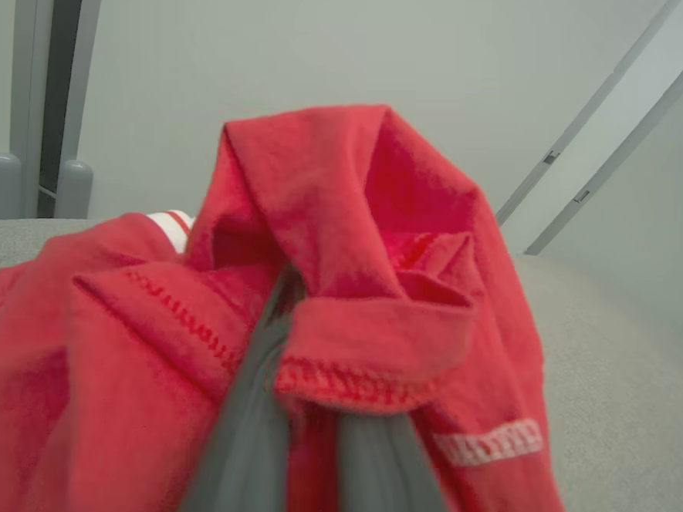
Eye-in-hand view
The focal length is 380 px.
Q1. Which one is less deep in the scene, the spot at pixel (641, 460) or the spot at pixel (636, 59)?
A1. The spot at pixel (641, 460)

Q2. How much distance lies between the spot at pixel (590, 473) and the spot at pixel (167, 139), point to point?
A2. Approximately 0.594m

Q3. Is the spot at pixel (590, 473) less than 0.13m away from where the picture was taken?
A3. No

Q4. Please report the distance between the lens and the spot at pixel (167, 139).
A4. Approximately 0.528m

